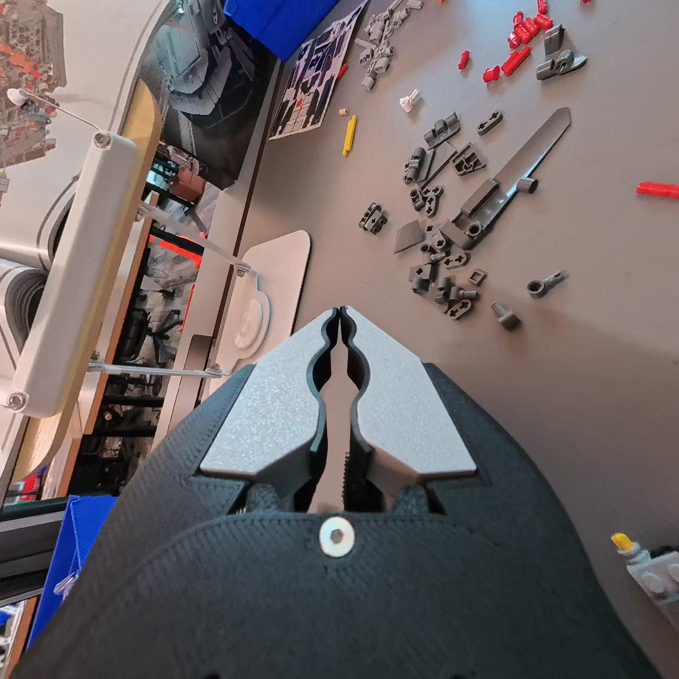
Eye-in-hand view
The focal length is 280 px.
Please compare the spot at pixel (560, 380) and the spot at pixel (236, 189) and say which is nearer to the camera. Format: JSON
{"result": "spot at pixel (560, 380)"}
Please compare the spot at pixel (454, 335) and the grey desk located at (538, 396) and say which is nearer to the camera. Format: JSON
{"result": "grey desk located at (538, 396)"}
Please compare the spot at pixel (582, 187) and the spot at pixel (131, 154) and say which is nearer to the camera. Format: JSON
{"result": "spot at pixel (582, 187)"}
